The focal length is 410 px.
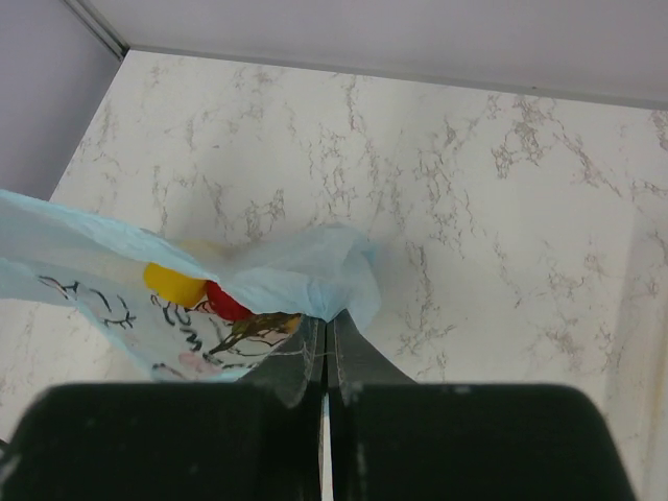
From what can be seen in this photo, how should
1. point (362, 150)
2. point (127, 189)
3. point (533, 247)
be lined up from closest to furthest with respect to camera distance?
point (533, 247), point (362, 150), point (127, 189)

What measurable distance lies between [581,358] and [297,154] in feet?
1.533

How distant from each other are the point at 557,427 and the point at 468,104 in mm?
633

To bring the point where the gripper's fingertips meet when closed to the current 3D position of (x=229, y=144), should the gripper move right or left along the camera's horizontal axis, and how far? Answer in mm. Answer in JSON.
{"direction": "left", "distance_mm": 168}

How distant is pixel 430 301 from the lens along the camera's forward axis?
52.0 centimetres

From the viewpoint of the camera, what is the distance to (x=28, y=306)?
0.668 meters

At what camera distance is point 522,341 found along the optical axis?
0.480 meters

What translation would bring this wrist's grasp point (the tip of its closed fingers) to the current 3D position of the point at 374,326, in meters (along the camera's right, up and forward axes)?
(0.056, -0.076, 0.378)

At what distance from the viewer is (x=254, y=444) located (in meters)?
0.034

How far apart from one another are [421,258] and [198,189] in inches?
14.60

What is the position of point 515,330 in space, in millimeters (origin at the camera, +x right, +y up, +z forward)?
(219, -94, 486)

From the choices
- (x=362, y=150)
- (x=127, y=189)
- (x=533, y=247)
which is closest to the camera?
(x=533, y=247)

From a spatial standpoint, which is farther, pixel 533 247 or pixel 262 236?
pixel 262 236

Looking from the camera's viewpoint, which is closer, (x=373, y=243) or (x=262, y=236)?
(x=373, y=243)

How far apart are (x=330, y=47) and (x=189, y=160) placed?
11.57 inches

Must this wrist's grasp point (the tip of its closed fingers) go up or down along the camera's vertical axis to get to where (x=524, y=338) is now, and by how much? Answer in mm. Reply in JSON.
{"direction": "down", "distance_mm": 83}

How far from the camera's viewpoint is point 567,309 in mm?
479

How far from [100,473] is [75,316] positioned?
2.390 feet

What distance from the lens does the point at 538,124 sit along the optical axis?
1.831 feet

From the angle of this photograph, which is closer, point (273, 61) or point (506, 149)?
point (506, 149)

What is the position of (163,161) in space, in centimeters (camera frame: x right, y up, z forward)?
(-28.9, 15.4, 69.5)

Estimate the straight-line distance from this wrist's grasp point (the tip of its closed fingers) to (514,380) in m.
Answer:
0.406

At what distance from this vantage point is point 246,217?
0.621 metres

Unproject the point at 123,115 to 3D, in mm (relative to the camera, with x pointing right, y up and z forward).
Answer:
(-388, 253, 753)

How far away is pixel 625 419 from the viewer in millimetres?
433

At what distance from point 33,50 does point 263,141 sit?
0.444 m

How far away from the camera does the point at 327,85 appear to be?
2.177 feet
